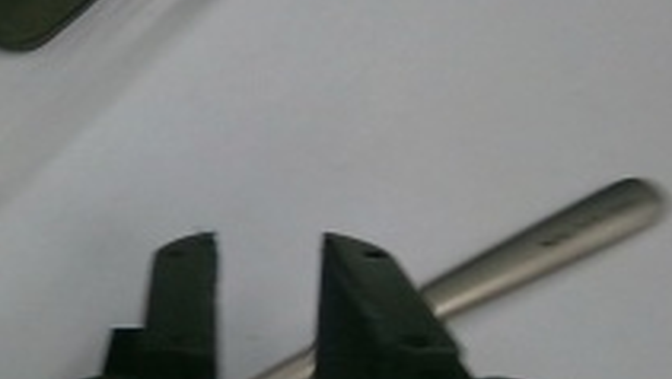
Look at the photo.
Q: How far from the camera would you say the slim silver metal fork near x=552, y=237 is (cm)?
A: 16.9 centimetres
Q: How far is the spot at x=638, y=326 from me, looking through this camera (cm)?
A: 16.3 centimetres
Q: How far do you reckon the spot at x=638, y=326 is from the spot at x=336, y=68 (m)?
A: 0.098 metres
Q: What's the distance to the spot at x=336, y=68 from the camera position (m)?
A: 0.199 metres
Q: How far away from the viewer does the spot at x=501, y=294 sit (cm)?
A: 16.2 centimetres
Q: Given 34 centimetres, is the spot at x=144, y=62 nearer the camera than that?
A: Yep
